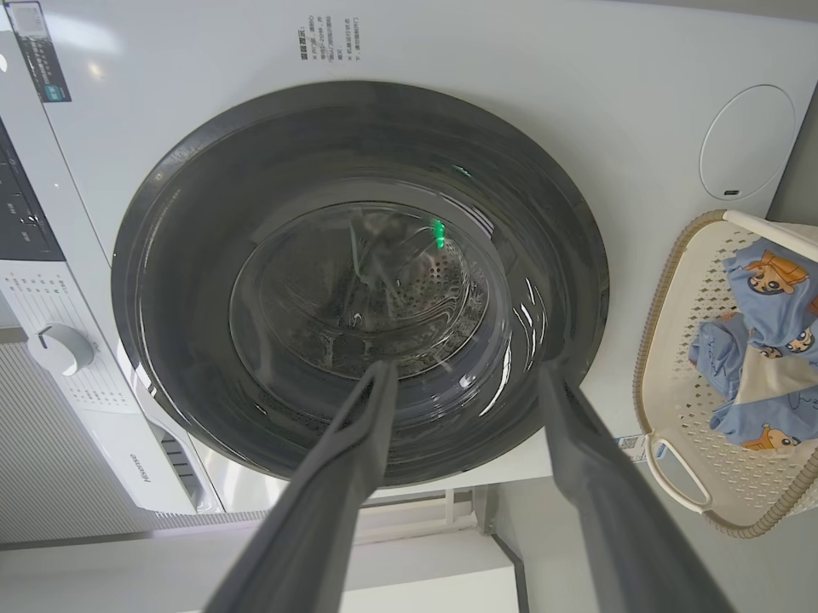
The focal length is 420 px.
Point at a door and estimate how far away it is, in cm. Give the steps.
Pixel: (166, 281)
Edges: (112, 261), (606, 303)
Size in the image = √((606 - 112)² + (303 - 261)²) = 496 px
Actual size ≈ 44.7 cm
Depth = focal length · actual size / size in the image = 420 · 44.7 / 496 = 37.9 cm
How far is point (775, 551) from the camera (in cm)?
48.2
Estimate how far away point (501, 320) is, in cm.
48.8
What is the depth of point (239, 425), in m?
0.47
